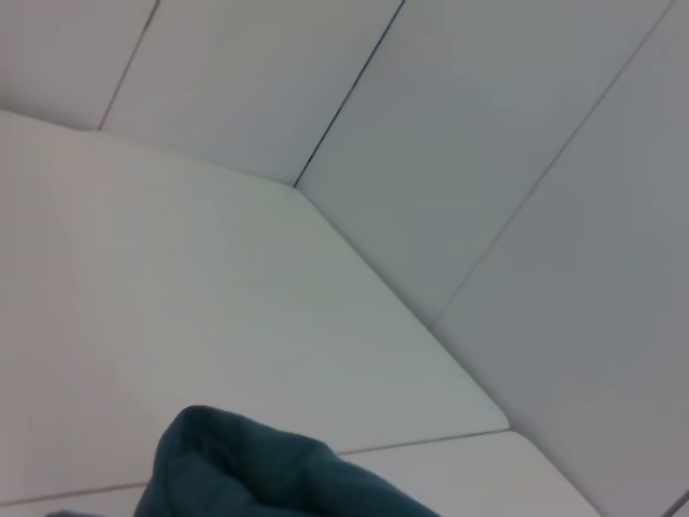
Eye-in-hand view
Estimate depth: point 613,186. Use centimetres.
84.9
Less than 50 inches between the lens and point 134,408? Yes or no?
yes
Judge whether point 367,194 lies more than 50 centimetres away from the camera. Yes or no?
yes
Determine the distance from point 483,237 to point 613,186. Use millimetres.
191
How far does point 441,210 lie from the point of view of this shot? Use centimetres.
101.9
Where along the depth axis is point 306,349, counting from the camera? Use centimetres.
74.4
